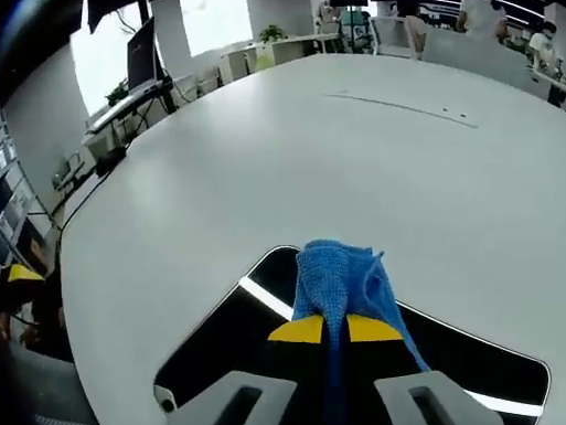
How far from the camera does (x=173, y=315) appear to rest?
154 millimetres

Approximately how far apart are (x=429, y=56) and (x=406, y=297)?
1011 millimetres

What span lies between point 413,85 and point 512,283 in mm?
486

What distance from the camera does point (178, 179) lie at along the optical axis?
300 millimetres

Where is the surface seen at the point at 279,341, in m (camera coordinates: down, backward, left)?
(0.049, -0.079, 0.003)

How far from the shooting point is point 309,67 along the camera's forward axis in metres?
0.687

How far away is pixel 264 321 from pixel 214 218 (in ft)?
0.393

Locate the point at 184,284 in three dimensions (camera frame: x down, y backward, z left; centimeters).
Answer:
(5.8, -17.3, 8.3)

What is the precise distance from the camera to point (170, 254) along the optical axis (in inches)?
7.90

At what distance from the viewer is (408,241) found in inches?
5.96

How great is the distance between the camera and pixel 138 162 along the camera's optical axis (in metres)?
0.407

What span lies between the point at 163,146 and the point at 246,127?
0.195 m

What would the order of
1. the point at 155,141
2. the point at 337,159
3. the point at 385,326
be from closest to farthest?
the point at 385,326, the point at 337,159, the point at 155,141

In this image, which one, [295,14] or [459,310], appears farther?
[295,14]

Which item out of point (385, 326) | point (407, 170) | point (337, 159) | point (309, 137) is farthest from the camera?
point (309, 137)

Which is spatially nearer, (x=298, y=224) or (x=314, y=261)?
(x=314, y=261)

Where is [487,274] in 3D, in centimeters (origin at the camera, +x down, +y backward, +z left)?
(4.5, -11.1, -14.1)

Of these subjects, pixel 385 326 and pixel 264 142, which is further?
pixel 264 142

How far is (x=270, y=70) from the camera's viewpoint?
79.5 cm

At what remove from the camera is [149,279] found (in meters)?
0.185

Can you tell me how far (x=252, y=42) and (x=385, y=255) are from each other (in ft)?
18.571

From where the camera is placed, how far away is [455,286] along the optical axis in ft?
0.379

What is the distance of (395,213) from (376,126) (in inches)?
6.71
